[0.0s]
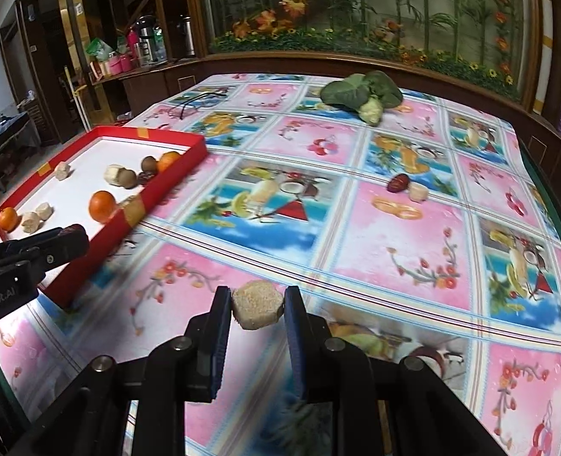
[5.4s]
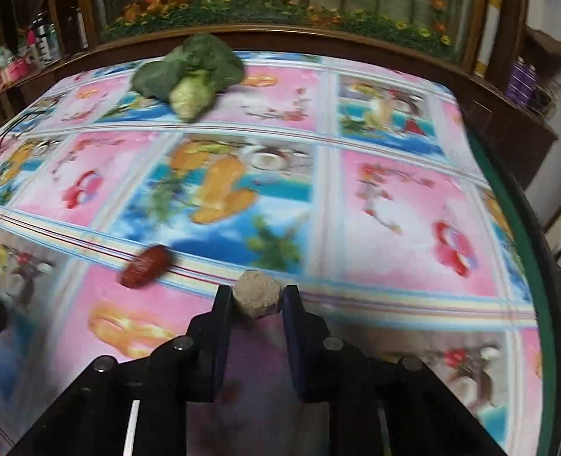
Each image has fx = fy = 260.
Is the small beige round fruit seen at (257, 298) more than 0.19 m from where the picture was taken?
no
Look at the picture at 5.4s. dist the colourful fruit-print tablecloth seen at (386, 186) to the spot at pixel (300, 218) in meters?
0.078
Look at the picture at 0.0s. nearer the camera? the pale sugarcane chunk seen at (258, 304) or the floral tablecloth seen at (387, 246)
pale sugarcane chunk
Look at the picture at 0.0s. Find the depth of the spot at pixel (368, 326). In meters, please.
0.162
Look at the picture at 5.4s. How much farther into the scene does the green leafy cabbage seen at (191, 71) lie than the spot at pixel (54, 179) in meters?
0.044
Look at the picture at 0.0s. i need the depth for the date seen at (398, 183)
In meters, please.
0.251
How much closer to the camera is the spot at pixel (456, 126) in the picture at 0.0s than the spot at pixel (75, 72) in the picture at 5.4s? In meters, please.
0.476
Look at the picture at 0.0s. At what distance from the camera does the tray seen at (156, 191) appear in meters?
0.251
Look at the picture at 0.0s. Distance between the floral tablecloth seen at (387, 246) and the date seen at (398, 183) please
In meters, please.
0.081
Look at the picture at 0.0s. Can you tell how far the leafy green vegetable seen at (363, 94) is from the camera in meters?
0.364
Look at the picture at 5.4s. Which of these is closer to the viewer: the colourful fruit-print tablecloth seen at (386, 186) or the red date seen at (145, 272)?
red date
